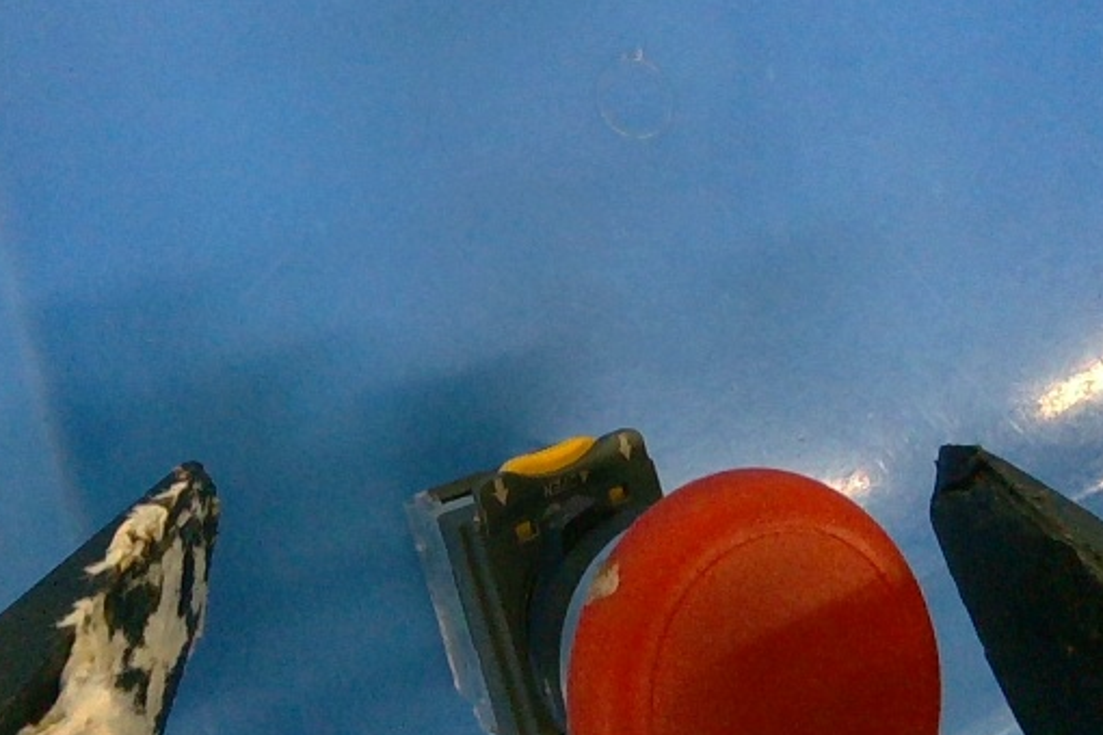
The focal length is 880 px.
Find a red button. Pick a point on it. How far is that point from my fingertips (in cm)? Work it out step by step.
Where the fingertips would meet: pixel (582, 495), depth ≈ 10.0 cm
Red button: pixel (755, 649), depth ≈ 7.4 cm
Forward = object depth - fingertip depth = 7.4 - 10.0 = -2.6 cm
Right of the fingertips ≈ 1.2 cm
Down from the fingertips ≈ 0.7 cm
Total distance = √(forward² + right² + down²) = √((-2.6)² + 1.2² + 0.7²) = 2.9 cm
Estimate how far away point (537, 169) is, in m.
0.16
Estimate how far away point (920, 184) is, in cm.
18.7
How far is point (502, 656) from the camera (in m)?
0.11
